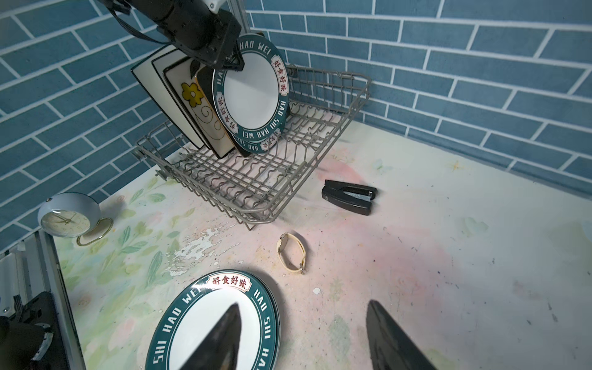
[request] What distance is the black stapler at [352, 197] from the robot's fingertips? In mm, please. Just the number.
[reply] 320
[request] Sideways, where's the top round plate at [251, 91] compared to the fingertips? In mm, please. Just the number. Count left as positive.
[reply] 99
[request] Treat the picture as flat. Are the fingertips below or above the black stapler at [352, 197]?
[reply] Below.
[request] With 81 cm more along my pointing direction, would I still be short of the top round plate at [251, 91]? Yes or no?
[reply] No.
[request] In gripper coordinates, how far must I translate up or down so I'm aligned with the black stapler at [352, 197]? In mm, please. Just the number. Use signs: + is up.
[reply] -98
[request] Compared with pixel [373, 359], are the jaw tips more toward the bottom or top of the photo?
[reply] Top.
